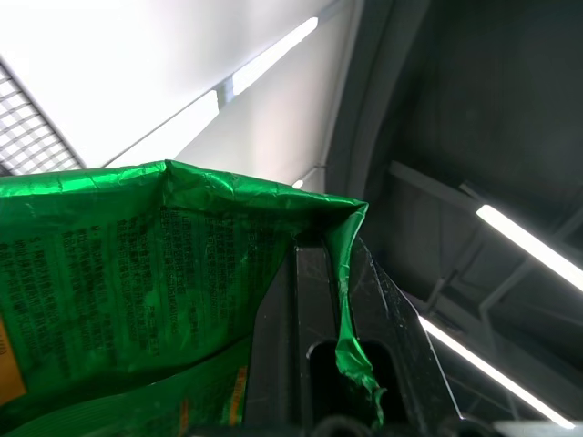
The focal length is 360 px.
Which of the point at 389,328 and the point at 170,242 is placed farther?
the point at 170,242

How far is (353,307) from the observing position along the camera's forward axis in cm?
6.7

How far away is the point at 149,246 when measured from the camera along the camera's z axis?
0.091 meters

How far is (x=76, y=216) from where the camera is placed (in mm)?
77

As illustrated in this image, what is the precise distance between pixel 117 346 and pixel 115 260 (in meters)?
0.027

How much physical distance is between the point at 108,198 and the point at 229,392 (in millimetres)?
70

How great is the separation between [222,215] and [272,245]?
1.6 cm

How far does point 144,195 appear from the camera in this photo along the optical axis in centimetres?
8.4

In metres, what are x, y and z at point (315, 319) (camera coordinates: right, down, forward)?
(0.004, 0.018, 0.065)

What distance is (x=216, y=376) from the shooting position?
10.9cm

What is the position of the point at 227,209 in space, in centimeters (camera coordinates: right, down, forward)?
(-1.6, -0.2, 9.1)

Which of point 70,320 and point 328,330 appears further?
point 70,320

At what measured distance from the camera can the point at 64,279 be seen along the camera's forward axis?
0.083 m

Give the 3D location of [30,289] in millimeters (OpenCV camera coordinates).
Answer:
(-59, 16, 81)

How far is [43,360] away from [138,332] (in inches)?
0.91

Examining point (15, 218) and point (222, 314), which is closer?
point (15, 218)

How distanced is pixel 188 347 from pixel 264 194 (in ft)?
0.175

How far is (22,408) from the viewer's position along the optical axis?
3.76 inches

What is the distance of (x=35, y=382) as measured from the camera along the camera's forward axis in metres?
0.093

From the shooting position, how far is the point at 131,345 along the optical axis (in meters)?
0.100

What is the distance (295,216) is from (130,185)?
0.129 feet
